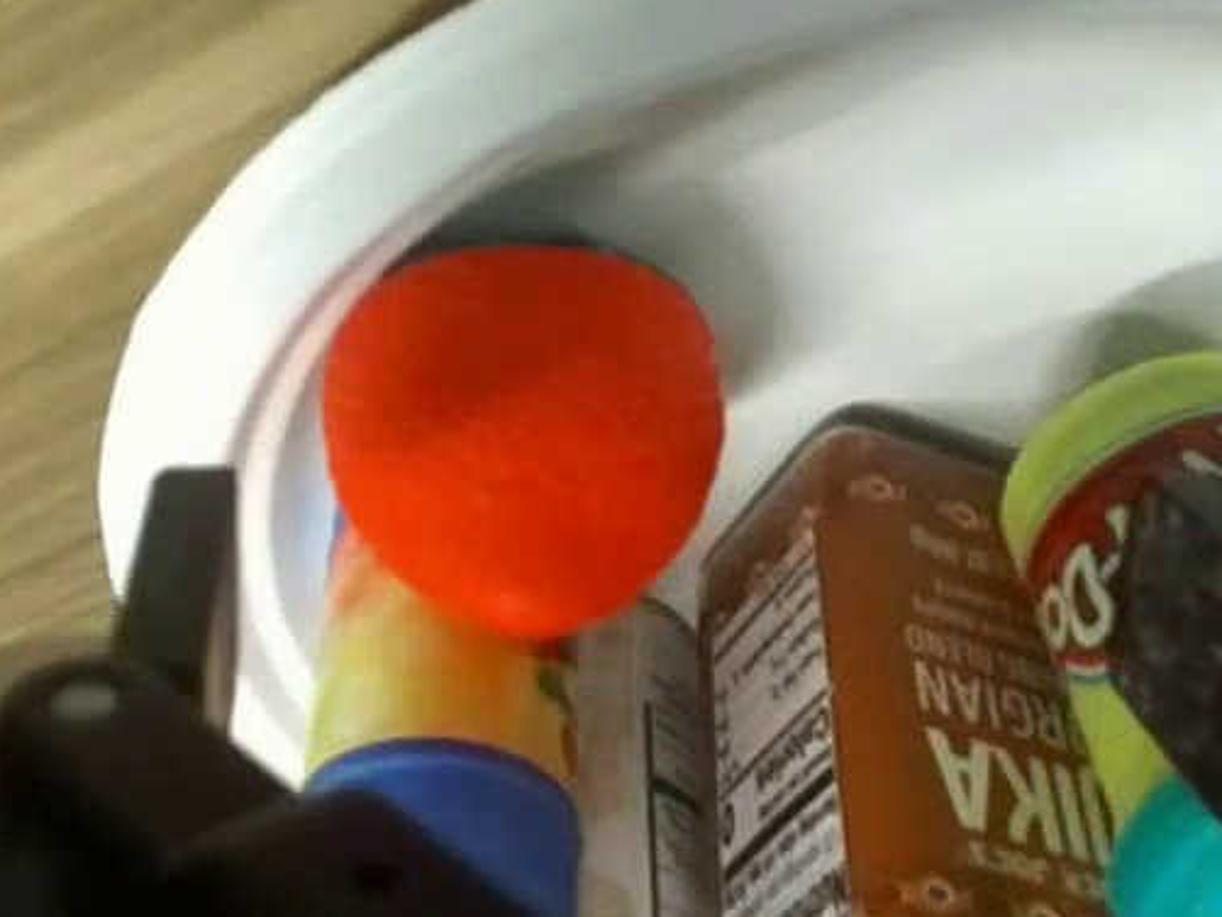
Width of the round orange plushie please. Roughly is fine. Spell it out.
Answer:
four centimetres
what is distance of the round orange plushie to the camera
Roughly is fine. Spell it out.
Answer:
nineteen centimetres
